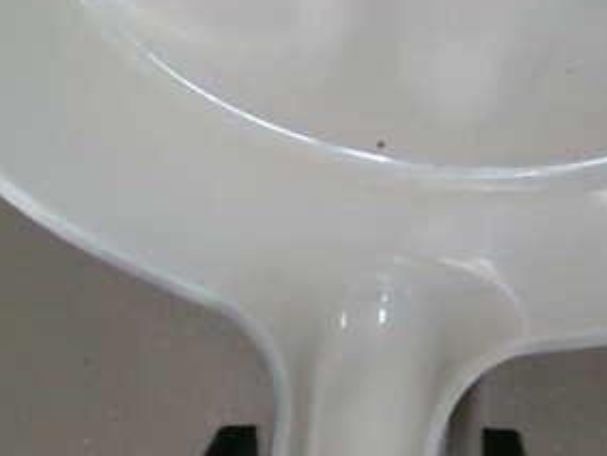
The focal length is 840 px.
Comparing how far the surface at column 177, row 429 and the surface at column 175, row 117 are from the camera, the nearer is the surface at column 175, row 117.
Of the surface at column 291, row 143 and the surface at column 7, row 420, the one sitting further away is the surface at column 7, row 420.
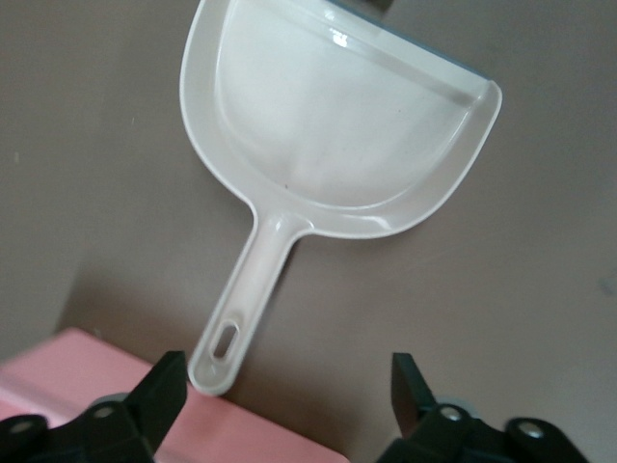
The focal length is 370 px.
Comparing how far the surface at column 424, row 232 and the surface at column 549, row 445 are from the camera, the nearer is the surface at column 549, row 445.
